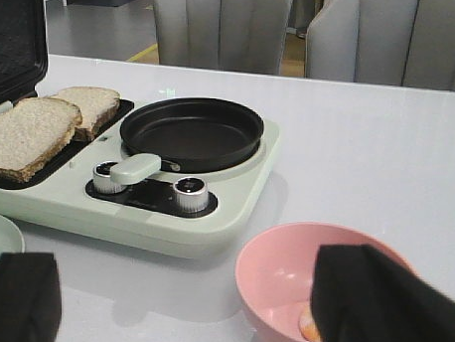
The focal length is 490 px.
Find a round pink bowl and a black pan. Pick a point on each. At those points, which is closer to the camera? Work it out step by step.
Round pink bowl: pixel (275, 261), depth ≈ 40.5 cm
Black pan: pixel (199, 134), depth ≈ 58.5 cm
Compare the depths: 40.5 < 58.5
Answer: round pink bowl
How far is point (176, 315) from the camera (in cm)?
40.8
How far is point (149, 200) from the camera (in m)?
0.455
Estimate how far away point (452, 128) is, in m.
0.705
